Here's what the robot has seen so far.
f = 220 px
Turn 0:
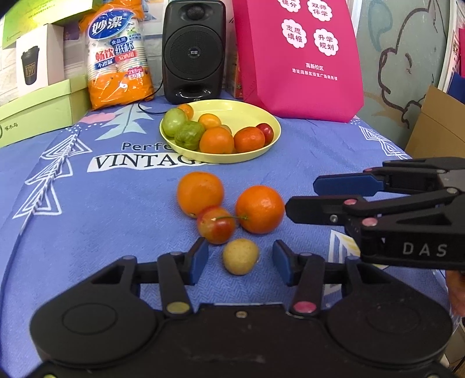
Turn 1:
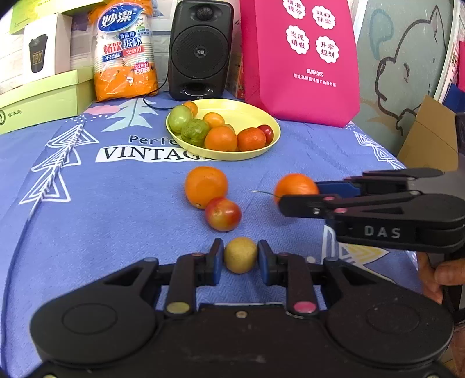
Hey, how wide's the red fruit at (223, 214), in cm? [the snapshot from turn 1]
My estimate is 3.1 centimetres.
